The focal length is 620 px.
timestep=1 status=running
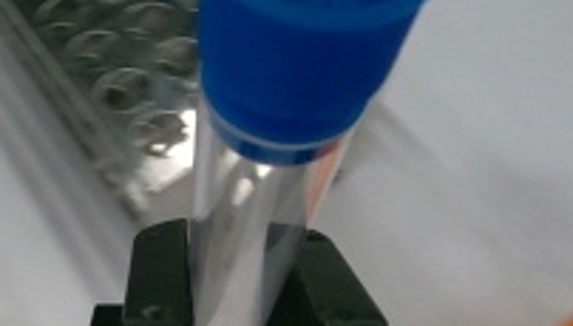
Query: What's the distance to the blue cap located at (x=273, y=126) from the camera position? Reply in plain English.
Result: The range from the camera to the blue cap located at (x=273, y=126) is 0.051m.
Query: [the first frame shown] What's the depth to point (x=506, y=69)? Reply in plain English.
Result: Point (x=506, y=69) has a depth from the camera of 0.330m.
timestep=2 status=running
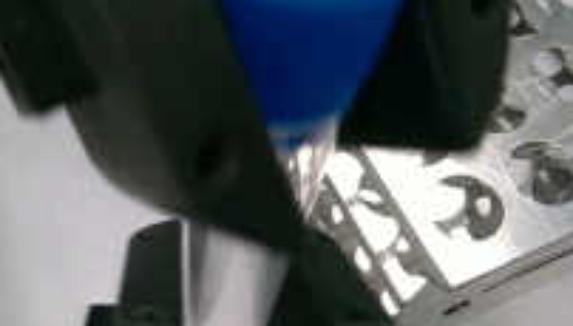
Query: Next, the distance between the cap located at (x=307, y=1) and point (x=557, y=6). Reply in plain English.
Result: The actual distance between the cap located at (x=307, y=1) and point (x=557, y=6) is close to 0.169m.
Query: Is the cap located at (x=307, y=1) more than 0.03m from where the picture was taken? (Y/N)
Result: Y.
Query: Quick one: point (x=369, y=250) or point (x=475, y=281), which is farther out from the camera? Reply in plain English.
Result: Given point (x=475, y=281) and point (x=369, y=250), the farther one from the lens is point (x=369, y=250).
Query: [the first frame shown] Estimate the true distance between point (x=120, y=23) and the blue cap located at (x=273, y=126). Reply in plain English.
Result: Between point (x=120, y=23) and the blue cap located at (x=273, y=126), the distance is 0.194m.
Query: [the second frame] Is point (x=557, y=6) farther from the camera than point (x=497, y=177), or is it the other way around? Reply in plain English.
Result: Of point (x=557, y=6) and point (x=497, y=177), the more distant from the viewpoint is point (x=557, y=6).
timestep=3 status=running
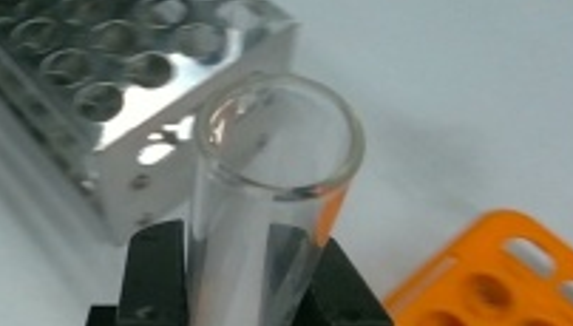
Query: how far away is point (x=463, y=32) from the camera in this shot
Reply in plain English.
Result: Point (x=463, y=32) is at a depth of 0.375m.
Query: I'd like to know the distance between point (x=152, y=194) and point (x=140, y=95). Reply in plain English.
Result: The vector from point (x=152, y=194) to point (x=140, y=95) has a length of 0.052m.
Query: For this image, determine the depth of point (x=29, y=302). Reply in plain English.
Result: From where the picture was taken, point (x=29, y=302) is about 0.252m away.
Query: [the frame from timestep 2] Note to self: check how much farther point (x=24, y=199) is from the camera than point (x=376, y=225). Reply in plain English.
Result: The front-to-back separation from point (x=376, y=225) back to point (x=24, y=199) is 0.045m.
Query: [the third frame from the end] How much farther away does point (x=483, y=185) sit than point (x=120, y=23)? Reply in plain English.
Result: The front-to-back separation from point (x=120, y=23) back to point (x=483, y=185) is 0.063m.
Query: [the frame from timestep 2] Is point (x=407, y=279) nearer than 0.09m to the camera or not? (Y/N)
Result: N.
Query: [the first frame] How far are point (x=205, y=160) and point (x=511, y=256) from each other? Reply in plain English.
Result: The distance separating point (x=205, y=160) and point (x=511, y=256) is roughly 0.237m.
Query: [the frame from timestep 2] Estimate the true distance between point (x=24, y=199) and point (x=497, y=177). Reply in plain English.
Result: In the real scene, point (x=24, y=199) and point (x=497, y=177) are separated by 0.171m, point to point.
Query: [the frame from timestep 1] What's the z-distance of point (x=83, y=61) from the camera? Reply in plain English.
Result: From the lens, point (x=83, y=61) is about 0.218m away.
